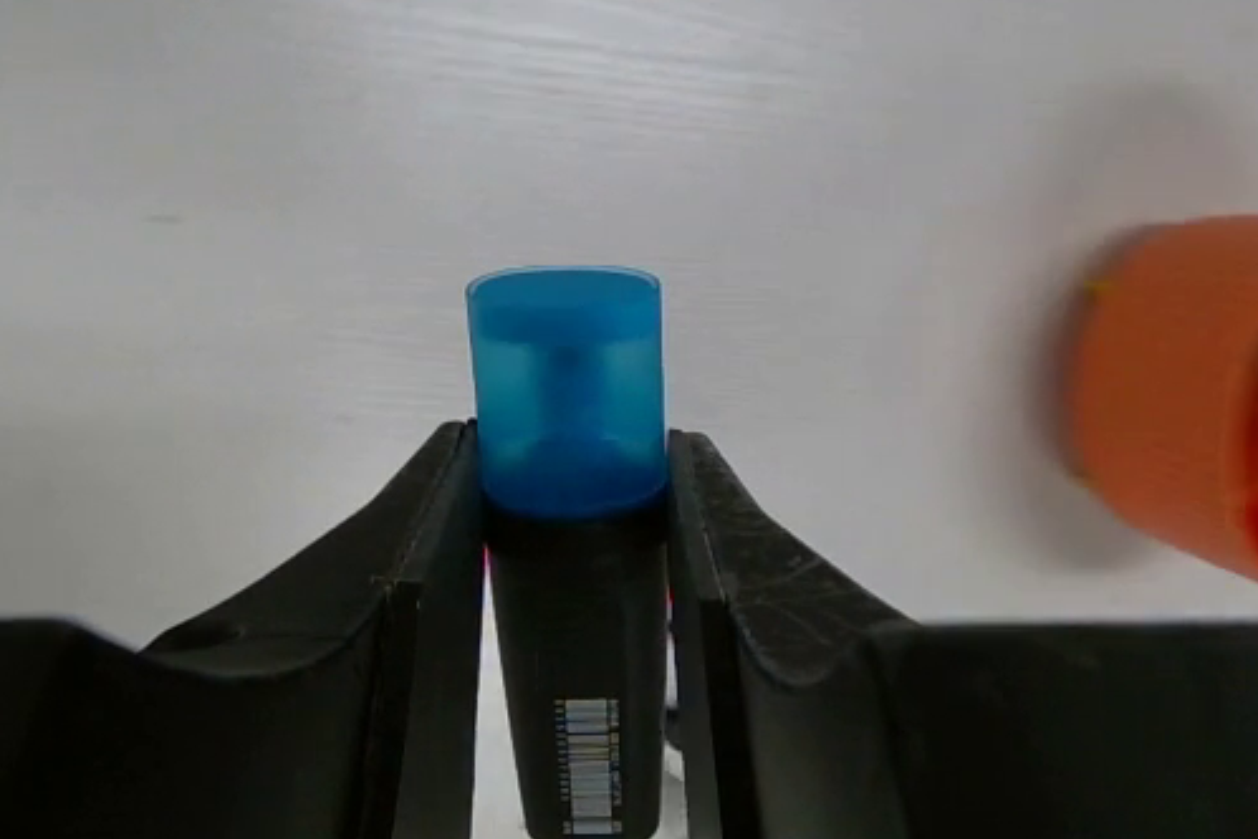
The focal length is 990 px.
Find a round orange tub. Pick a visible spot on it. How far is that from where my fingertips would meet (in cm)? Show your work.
Where the fingertips would meet: pixel (587, 448), depth ~ 14.9 cm
Round orange tub: pixel (1239, 446), depth ~ 37.8 cm
Ahead = object depth - fingertip depth = 37.8 - 14.9 = 22.9 cm
Right of the fingertips ~ 24.2 cm
Down from the fingertips ~ 2.5 cm
Total distance = sqrt(ahead**2 + right**2 + down**2) = sqrt(22.9**2 + 24.2**2 + 2.5**2) = 33.4 cm
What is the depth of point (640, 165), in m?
0.349
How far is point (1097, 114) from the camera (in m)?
0.423
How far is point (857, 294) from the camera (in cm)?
39.2
